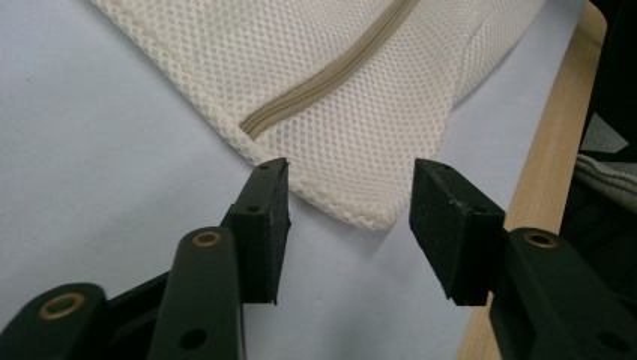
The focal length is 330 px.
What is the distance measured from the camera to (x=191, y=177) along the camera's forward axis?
13.6 centimetres

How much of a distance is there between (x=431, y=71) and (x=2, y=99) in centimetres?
20.2

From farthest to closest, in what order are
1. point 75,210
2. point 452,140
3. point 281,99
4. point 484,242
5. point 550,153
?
point 550,153 > point 452,140 > point 281,99 > point 75,210 > point 484,242

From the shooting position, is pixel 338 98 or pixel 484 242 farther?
pixel 338 98

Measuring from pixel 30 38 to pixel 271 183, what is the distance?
0.13 m

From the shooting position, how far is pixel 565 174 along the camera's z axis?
250 millimetres

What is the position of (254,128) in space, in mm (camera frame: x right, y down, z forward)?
(-29, -23, 146)

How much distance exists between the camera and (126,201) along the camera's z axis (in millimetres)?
126

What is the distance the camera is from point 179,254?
2.59 inches

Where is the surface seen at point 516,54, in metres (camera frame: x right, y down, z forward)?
(0.150, -0.095, 0.245)

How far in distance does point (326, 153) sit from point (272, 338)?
0.273 ft

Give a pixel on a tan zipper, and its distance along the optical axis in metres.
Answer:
(323,83), 0.167 metres

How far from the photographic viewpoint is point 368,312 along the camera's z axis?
14.1 cm

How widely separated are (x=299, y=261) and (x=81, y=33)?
0.14 m

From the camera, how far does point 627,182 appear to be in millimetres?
249

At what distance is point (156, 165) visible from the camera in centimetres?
13.3

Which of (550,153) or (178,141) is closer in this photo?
(178,141)

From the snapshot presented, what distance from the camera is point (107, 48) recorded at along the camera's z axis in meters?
0.14
